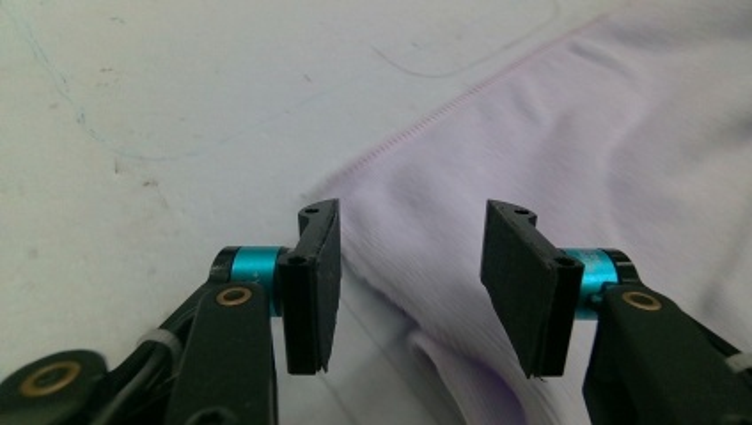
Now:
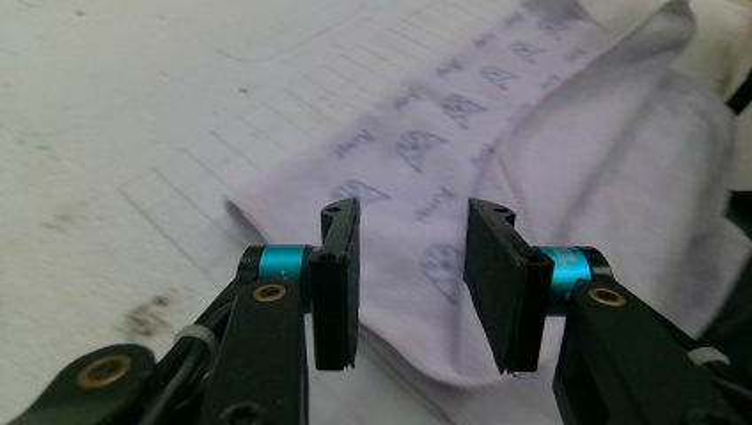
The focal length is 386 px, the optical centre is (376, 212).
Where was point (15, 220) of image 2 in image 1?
[106, 311]
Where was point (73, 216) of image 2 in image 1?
hidden
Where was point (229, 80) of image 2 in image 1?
[396, 103]
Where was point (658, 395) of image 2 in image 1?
on the gripper
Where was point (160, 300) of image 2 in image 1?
out of view
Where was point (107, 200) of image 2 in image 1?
hidden
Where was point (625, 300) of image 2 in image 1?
on the gripper
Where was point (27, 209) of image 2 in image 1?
[124, 293]
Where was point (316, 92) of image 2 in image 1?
[515, 142]
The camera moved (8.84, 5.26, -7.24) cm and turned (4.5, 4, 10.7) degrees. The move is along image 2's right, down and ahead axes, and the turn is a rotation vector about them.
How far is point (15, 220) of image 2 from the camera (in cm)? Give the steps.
Match in image 1: (106, 311)
Lens distortion: small
Corrected for the turn = (106, 311) rotated by (-4.5, -4, -10.7) degrees = (83, 406)
Shift in y = 406 - 220 = 186 px
Pixels from centre = 406 - 212 = 194 px
Depth = (focal length * move down - pixels from centre * move ahead) / shift = (386 * 5.26 - 194 * (-7.24)) / 186 = (2030.36 - (-1404.56)) / 186 = 3434.92 / 186 = 18.5 cm
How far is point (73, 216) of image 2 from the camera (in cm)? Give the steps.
Match in image 1: hidden, so can't triangulate
Estimated depth ~ 18.8 cm
